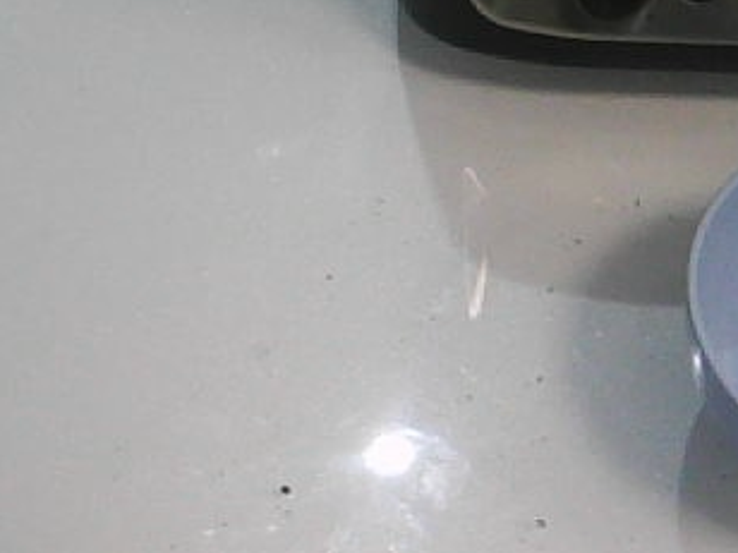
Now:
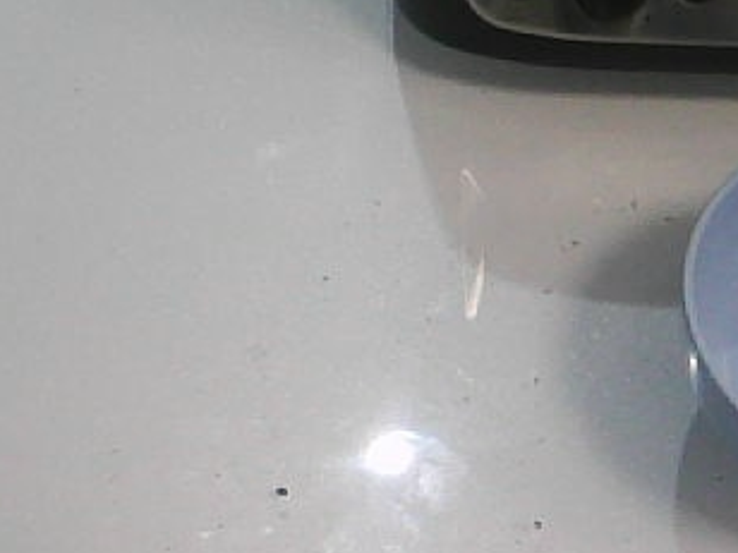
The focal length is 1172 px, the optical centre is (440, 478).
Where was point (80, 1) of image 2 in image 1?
out of view
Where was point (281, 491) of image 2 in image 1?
[285, 490]
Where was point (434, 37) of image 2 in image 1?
[437, 35]
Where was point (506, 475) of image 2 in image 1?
[509, 473]
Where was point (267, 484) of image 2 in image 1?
[271, 483]
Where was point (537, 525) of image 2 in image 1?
[540, 523]
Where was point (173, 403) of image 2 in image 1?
[176, 401]
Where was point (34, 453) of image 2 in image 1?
[37, 451]
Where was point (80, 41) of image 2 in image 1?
[82, 39]
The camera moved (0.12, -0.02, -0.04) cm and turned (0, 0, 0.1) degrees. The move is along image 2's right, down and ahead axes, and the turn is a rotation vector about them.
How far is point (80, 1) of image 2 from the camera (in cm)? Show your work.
Same point in image 1: out of view, so can't triangulate
Depth ~ 47.4 cm
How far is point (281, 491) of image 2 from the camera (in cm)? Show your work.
Same point in image 1: (285, 490)
Lens distortion: small
Without the rotation = (285, 490) rotated by (0, 0, -0.1) degrees = (285, 490)
Disparity in x = 285 - 281 = 4 px, too small to triangulate
Depth ~ 36.0 cm
